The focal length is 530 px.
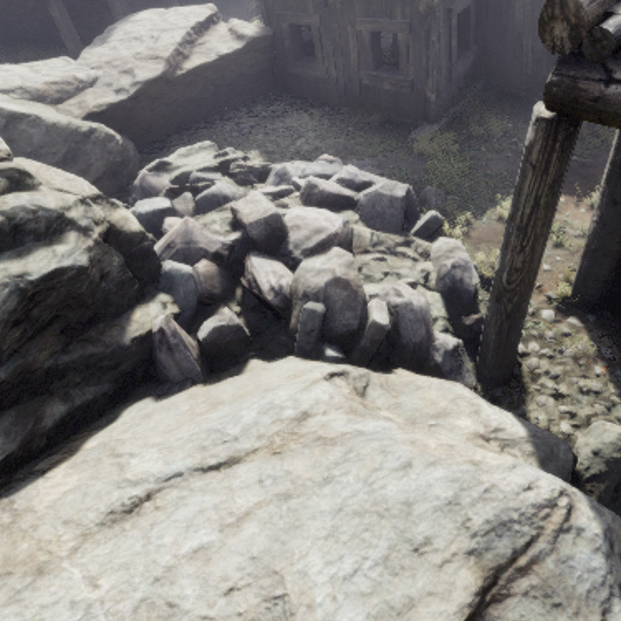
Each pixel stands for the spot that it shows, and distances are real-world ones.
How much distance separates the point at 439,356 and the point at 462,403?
98 cm

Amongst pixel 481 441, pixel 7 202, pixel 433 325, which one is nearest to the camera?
pixel 481 441

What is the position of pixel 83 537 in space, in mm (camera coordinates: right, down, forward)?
(-1723, 1724, 4453)

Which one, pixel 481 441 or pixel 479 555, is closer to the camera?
pixel 479 555

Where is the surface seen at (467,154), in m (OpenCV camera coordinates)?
(3.25, -3.21, 10.37)

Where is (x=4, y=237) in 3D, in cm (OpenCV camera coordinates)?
(-302, -76, 554)

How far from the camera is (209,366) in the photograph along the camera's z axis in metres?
6.54

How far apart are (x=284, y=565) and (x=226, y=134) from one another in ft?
34.2

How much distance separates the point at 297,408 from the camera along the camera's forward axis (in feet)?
16.5

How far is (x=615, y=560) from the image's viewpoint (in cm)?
371

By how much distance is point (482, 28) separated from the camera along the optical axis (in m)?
11.4

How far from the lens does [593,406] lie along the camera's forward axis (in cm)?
617

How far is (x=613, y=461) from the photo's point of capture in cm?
510

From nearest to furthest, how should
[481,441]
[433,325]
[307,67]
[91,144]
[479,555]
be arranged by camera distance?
1. [479,555]
2. [481,441]
3. [433,325]
4. [91,144]
5. [307,67]

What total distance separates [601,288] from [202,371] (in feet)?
17.3

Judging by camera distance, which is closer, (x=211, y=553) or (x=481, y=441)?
(x=211, y=553)

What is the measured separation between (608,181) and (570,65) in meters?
2.75

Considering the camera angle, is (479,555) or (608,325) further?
(608,325)

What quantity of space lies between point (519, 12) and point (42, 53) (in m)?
13.9

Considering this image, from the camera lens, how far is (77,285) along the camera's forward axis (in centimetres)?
579

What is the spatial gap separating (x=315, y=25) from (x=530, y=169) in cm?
908

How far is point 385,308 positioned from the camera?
251 inches

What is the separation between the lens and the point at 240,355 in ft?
21.9
